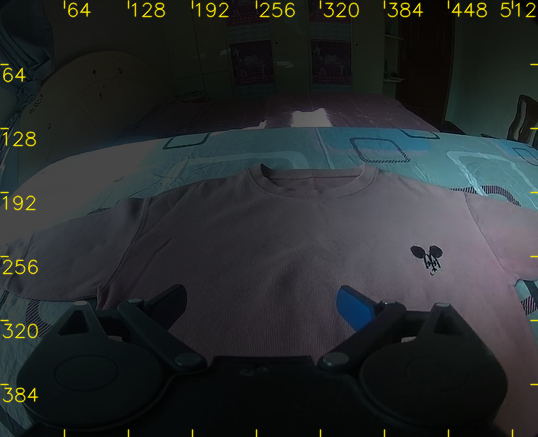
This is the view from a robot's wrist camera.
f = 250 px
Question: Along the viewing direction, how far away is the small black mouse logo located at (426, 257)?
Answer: The camera is 25.0 centimeters from the small black mouse logo located at (426, 257).

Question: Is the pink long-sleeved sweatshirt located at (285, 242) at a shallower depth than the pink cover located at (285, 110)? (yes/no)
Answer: yes

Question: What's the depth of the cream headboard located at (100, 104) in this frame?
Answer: Roughly 113.5 centimeters from the viewpoint.

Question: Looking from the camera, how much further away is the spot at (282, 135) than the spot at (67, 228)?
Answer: By about 16.5 centimeters.

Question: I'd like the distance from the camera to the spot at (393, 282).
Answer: Estimated at 23.4 centimeters.

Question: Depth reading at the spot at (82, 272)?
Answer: The camera is 27.7 centimeters from the spot at (82, 272).

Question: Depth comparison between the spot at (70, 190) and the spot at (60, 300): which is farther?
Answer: The spot at (70, 190) sits farther back.

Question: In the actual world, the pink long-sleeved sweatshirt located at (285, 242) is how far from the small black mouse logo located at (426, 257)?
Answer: About 17.3 centimeters apart.

